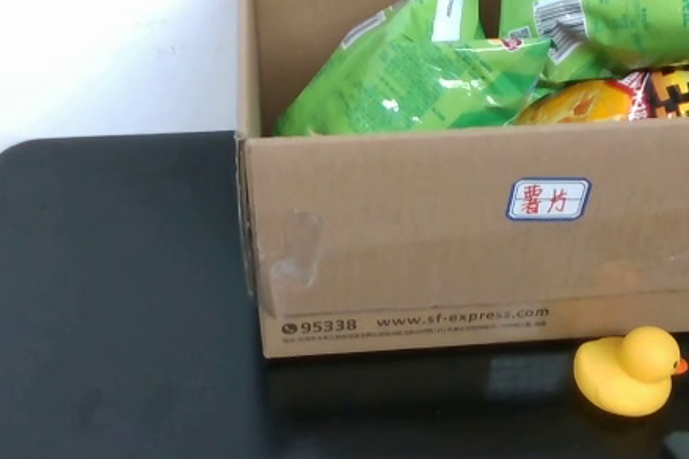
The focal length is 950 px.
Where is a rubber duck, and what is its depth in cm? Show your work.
Location: (625, 374)
Edges: (579, 389), (683, 360)
Apparent size = sqrt((683 - 579)**2 + (389 - 360)**2) = 108 px
Real size ~ 5.5 cm
Depth = focal length * real size / apparent size = 950 * 5.5 / 108 = 48.4 cm
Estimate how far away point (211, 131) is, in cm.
67.2
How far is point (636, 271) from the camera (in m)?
0.491
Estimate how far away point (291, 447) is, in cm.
47.8
